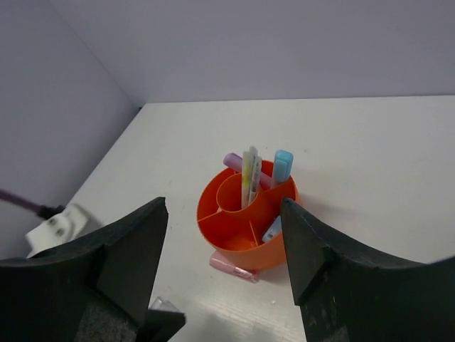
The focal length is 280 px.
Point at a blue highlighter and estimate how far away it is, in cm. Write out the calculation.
Location: (283, 159)
Edges: (273, 167), (290, 171)
Size in pixels = sqrt((290 - 273)^2 + (171 - 167)^2) = 17 px
Real size ≈ 2.3 cm
Distance = focal length * real size / size in pixels = 280 * 2.3 / 17 = 37.9 cm
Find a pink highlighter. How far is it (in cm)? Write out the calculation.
Location: (225, 267)
Edges: (211, 257), (256, 282)
Size in pixels = sqrt((256 - 211)^2 + (282 - 257)^2) = 51 px
Real size ≈ 8.3 cm
Distance = focal length * real size / size in pixels = 280 * 8.3 / 51 = 45.6 cm
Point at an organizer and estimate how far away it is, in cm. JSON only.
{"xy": [234, 229], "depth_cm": 42.0}
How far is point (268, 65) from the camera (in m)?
0.589
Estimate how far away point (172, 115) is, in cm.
79.5
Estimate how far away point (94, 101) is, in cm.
81.6
